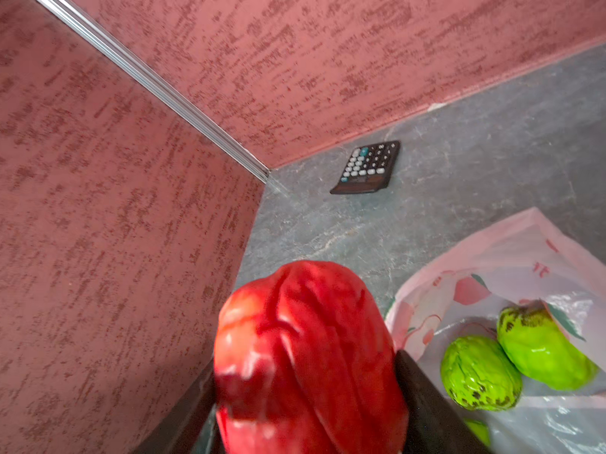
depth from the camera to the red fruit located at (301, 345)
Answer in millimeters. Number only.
67
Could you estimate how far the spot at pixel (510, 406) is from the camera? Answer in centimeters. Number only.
25.5
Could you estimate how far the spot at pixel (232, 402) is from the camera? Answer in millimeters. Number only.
68
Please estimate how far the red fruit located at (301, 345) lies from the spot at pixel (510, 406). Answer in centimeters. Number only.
31.2
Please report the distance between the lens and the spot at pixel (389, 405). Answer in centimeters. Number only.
7.0
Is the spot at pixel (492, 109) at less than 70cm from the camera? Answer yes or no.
Yes.
